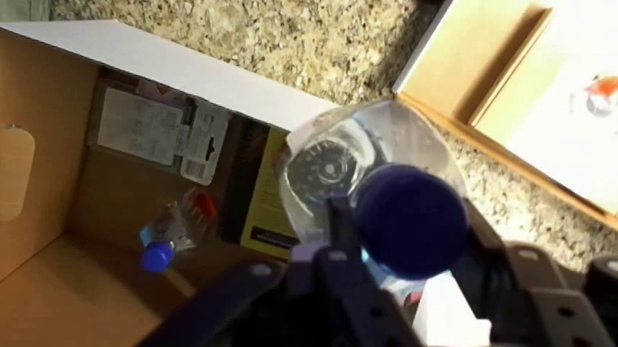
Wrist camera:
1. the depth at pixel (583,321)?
It's about 0.096 meters away.
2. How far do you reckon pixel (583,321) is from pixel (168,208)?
Looks like 0.670 meters.
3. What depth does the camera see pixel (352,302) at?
Its depth is about 0.102 meters.
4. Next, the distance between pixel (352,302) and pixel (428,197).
Close to 0.055 meters.
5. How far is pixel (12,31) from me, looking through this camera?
Somewhere near 0.439 meters.
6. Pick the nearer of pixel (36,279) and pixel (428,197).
It looks like pixel (428,197) is nearer.
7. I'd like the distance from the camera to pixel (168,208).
Looks like 0.720 meters.
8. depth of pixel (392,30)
0.663 meters.
